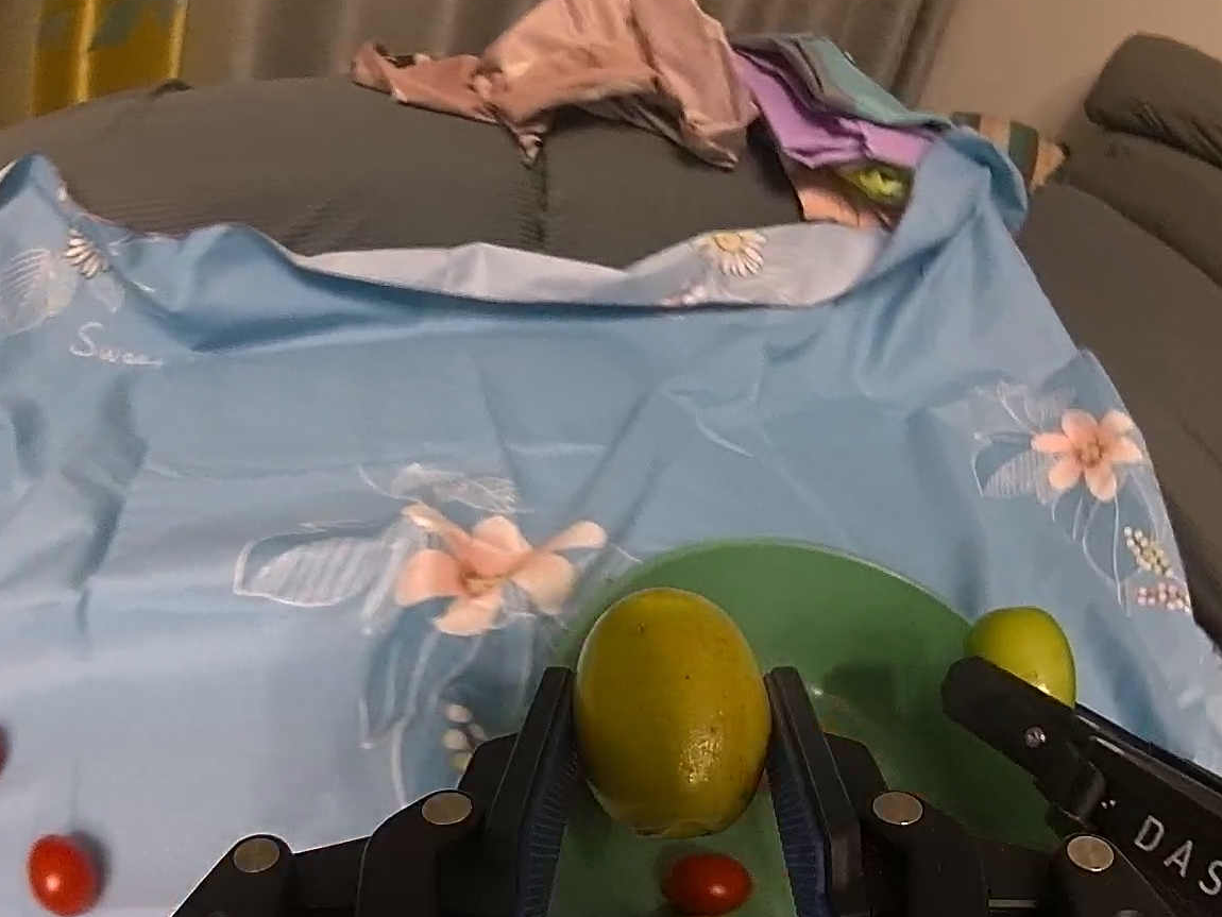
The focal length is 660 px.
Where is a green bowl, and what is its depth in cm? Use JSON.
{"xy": [882, 608], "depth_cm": 28.6}
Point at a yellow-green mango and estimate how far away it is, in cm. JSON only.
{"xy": [672, 709], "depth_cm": 9.8}
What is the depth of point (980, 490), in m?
0.539
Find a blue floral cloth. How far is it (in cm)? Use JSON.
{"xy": [255, 448], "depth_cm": 34.1}
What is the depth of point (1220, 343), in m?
0.548
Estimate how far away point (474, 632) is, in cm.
24.6
